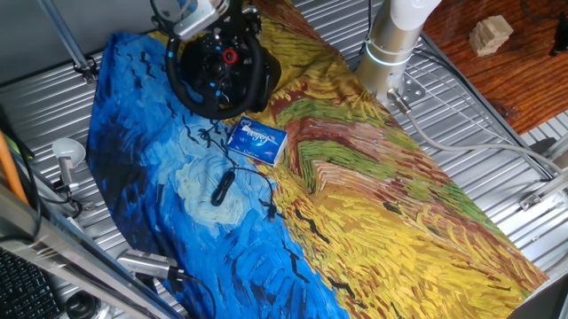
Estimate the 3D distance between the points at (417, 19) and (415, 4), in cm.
5.2
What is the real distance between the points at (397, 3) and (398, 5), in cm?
0.8
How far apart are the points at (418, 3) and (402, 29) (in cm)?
8.1
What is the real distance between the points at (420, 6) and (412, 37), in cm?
10.4
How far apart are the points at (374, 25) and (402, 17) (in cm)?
10.8
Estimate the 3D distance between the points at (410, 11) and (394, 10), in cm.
3.5
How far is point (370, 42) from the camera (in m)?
1.06
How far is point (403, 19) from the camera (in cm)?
93.3
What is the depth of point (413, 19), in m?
0.94
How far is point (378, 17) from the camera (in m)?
1.00
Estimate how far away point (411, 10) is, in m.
0.91
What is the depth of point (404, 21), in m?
0.94
